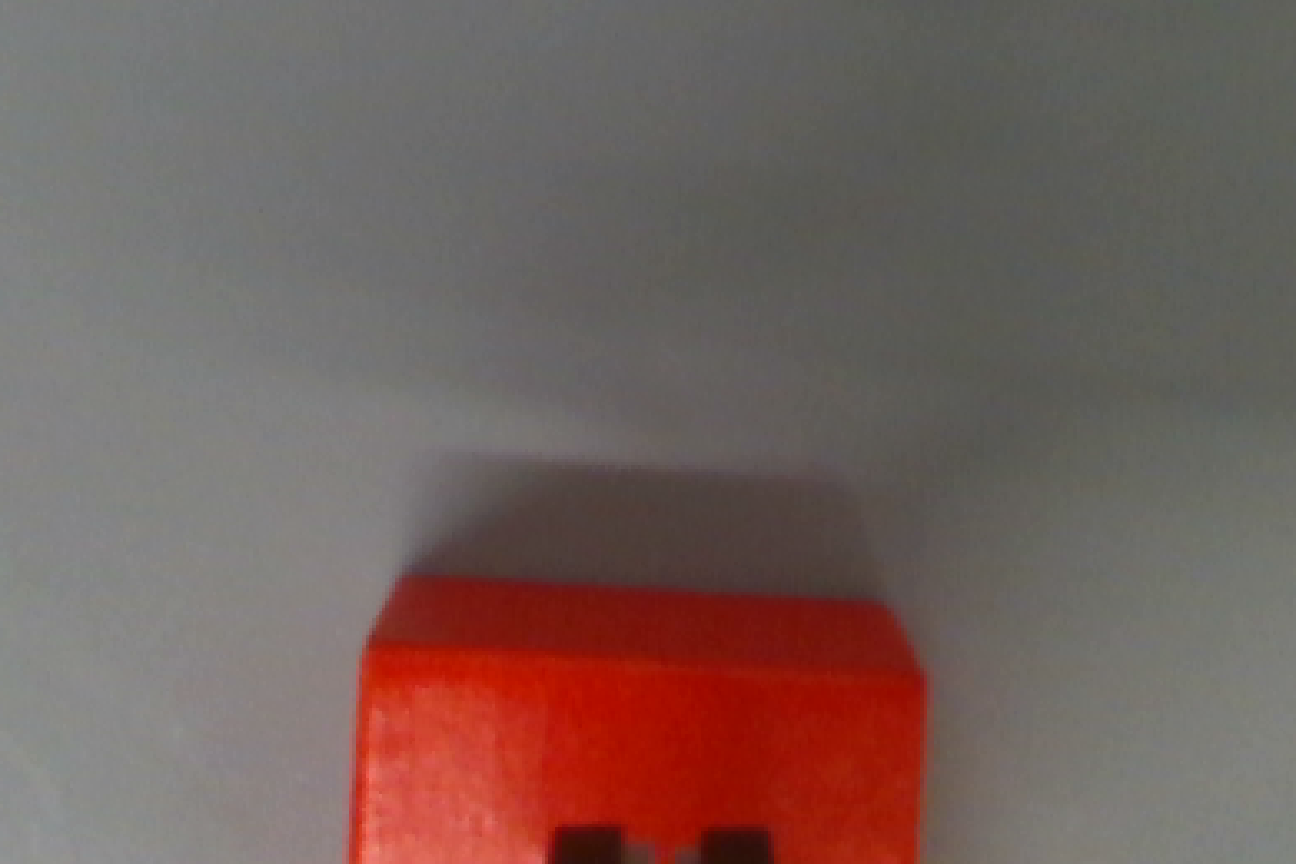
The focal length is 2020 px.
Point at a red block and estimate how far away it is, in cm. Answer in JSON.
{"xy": [526, 709], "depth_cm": 15.8}
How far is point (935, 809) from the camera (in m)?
0.180
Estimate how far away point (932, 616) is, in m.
0.178
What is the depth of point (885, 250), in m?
0.175
